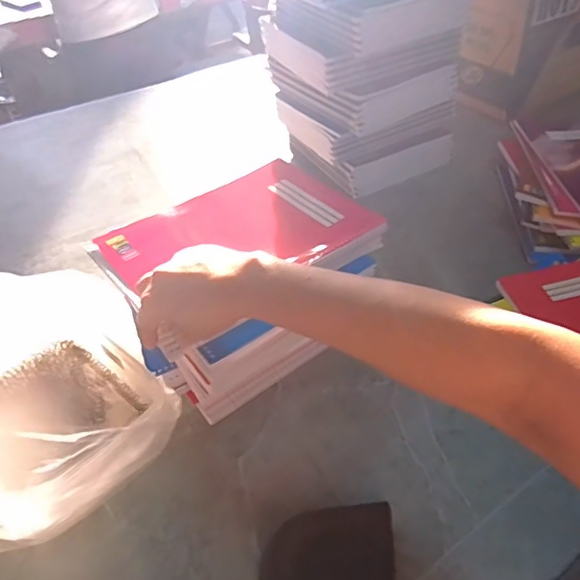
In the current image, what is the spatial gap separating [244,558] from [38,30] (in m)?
2.46

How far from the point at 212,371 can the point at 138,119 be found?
80.1cm

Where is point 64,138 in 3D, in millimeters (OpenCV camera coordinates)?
(-452, -311, 1059)

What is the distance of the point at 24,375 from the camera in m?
0.60

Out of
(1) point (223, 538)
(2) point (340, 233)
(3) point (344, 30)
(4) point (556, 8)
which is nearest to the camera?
(1) point (223, 538)

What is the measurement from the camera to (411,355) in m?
0.30

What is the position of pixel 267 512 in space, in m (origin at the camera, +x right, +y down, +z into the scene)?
(-0.018, 0.203, 0.476)

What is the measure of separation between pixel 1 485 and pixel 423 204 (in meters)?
0.60

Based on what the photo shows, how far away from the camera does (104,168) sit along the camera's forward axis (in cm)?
95.9

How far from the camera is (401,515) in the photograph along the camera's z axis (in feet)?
1.49

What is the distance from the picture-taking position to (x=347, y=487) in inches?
18.84

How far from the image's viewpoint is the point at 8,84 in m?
2.38

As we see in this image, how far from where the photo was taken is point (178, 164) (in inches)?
37.82

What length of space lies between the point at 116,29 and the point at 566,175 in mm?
1543

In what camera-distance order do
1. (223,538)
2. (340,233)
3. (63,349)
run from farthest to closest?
(63,349)
(340,233)
(223,538)

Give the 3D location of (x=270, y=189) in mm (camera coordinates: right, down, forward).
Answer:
(-21, -120, 594)

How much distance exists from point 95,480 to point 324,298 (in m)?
0.29

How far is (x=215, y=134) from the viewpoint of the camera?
1014 mm

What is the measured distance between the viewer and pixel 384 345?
12.04 inches

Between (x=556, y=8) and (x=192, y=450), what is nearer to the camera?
(x=192, y=450)

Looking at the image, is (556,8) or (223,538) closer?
(223,538)

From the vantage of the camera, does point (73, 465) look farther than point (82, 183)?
No

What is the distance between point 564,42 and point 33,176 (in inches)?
39.44
